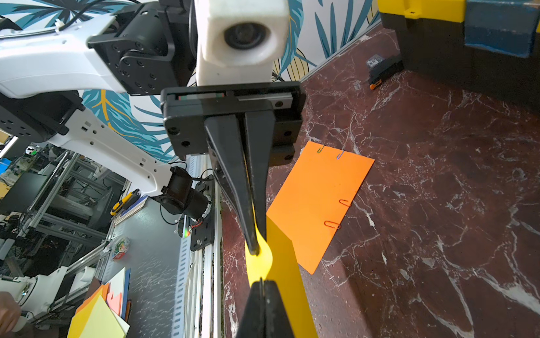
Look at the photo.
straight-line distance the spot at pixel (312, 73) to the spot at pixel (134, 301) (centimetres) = 75.1
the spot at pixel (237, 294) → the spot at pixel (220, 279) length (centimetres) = 6.5
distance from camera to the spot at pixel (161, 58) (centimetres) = 19.0
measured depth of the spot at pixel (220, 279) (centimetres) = 46.1
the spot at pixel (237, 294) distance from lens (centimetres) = 41.4
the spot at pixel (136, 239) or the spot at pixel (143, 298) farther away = spot at pixel (136, 239)
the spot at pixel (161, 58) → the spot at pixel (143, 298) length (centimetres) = 58.3
